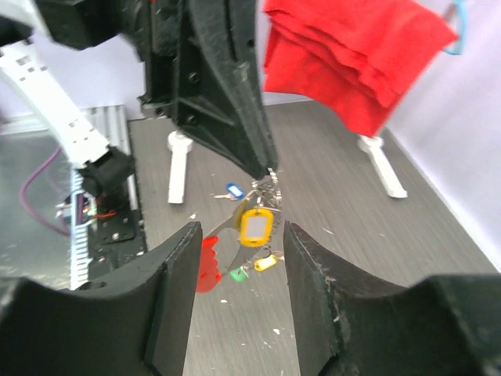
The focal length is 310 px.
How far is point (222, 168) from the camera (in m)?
0.74
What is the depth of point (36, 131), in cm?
74.3
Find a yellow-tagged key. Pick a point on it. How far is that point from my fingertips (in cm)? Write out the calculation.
Where the fingertips would meet: at (241, 228), depth ≈ 14.9 cm
Yellow-tagged key: at (256, 225), depth ≈ 19.2 cm
Forward = object depth − fingertip depth = 19.2 − 14.9 = 4.3 cm
Right of the fingertips ≈ 0.8 cm
Down from the fingertips ≈ 0.3 cm
Straight-line distance = √(forward² + right² + down²) = √(4.3² + 0.8² + 0.3²) = 4.4 cm
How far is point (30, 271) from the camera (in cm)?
54.6
